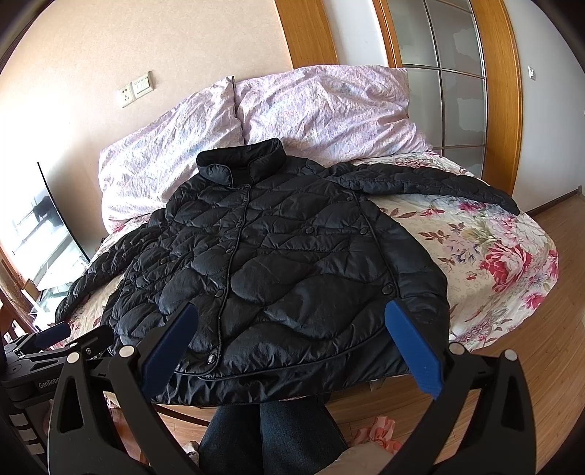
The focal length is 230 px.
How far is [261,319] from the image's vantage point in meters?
0.223

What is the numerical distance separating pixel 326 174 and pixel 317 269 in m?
0.321

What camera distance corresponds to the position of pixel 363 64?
594 mm

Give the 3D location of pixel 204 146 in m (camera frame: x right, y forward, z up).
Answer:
(-0.248, 0.572, 0.265)

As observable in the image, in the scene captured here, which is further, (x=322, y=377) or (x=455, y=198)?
(x=455, y=198)

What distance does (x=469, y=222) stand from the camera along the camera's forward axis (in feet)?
0.989

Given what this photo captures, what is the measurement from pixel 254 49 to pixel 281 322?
0.800 meters

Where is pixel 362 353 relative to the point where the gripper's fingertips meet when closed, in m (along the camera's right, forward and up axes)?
(0.070, 0.067, -0.077)

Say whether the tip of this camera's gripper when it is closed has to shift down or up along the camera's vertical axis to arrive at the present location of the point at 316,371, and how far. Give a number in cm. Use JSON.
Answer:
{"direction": "down", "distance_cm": 9.2}

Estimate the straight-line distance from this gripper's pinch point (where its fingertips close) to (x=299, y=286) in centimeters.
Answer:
11.9

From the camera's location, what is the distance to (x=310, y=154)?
1.933ft

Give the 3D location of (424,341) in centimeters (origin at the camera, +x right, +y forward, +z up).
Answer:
(5.2, 7.1, -4.0)

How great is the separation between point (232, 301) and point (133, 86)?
86.6cm

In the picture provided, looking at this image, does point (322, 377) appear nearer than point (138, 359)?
No

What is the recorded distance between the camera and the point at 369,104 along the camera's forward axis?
1.793 ft

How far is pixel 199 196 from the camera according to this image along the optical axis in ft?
1.727

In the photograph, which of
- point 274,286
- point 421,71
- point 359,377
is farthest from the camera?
point 421,71

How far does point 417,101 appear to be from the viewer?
0.902 metres

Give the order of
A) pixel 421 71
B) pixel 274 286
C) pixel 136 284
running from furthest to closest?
1. pixel 421 71
2. pixel 136 284
3. pixel 274 286

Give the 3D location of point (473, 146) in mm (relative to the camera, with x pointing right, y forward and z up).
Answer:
(1224, 1048, 624)

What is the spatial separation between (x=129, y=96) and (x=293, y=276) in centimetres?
88.3

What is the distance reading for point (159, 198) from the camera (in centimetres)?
58.6

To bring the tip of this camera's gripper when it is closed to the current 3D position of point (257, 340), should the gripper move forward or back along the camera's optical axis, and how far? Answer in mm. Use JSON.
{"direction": "forward", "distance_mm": 72}

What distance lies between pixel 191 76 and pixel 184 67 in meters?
0.049

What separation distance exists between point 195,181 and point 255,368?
49.3 centimetres

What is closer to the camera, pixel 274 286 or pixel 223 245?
pixel 274 286

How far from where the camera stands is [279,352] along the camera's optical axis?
0.192 metres
